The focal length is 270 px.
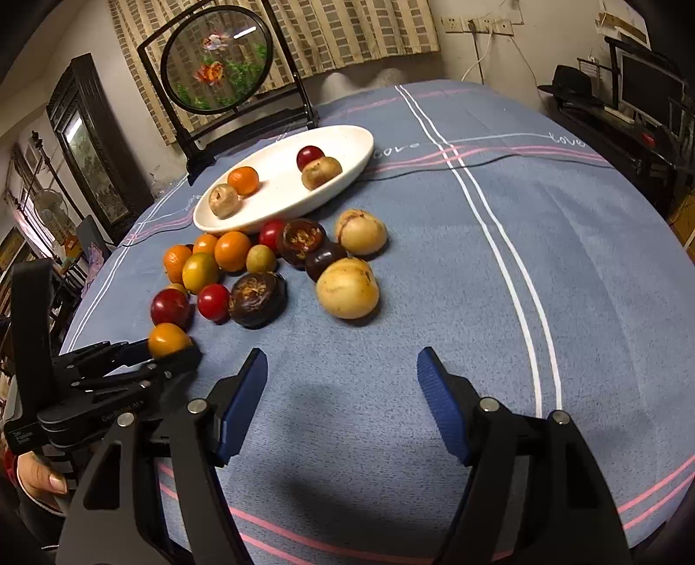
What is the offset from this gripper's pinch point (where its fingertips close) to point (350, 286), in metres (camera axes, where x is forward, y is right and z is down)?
(0.019, 0.002, -0.035)

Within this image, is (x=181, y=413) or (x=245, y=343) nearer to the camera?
(x=181, y=413)

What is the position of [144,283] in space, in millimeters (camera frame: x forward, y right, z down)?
(305, -286, -1)

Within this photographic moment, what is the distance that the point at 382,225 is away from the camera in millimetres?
191

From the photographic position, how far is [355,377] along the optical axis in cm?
14.2

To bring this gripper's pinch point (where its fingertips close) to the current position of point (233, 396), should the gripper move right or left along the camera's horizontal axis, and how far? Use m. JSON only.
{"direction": "left", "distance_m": 0.039}

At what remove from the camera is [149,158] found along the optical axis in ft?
4.008

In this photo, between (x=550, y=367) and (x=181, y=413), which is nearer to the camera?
(x=181, y=413)

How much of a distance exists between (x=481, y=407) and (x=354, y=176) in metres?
0.241

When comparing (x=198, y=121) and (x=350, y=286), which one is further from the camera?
(x=198, y=121)

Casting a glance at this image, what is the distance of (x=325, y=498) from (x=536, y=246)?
0.205 m

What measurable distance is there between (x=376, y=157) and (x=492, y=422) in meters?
0.317

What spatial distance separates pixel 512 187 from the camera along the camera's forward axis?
20.1 centimetres

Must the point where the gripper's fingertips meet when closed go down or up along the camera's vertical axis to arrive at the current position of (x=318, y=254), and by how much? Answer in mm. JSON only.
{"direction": "up", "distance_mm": 57}

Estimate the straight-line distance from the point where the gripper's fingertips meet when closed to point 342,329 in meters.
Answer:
0.038

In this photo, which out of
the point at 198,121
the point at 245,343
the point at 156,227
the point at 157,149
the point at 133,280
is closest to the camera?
the point at 245,343

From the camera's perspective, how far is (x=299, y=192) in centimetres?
30.3

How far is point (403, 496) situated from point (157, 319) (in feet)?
0.741

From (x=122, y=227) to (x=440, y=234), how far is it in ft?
6.709

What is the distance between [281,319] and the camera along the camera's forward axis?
187 millimetres

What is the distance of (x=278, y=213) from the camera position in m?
0.229

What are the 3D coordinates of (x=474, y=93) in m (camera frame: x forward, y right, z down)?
(0.404, 0.274, -0.399)

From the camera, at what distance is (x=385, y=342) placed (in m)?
0.151

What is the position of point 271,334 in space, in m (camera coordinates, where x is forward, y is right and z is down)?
(0.181, -0.051, 0.035)

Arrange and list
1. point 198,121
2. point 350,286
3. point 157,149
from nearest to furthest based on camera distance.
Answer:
1. point 350,286
2. point 198,121
3. point 157,149

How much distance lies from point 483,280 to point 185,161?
167.1 cm

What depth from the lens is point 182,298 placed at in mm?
201
